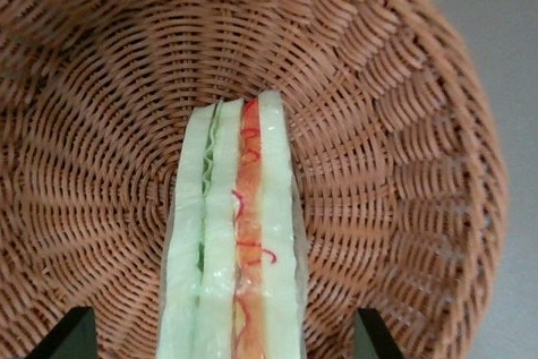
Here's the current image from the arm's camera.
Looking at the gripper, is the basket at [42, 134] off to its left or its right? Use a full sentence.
To line up with the basket at [42, 134], the gripper must shift left.
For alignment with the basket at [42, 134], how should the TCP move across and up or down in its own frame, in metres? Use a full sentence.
The in-plane displacement from the gripper axis to the basket at [42, 134] amounts to 0.112 m left and 0.060 m up.
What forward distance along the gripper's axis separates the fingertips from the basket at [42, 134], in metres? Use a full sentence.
The approach-axis offset between the TCP and the basket at [42, 134] is 0.098 m.
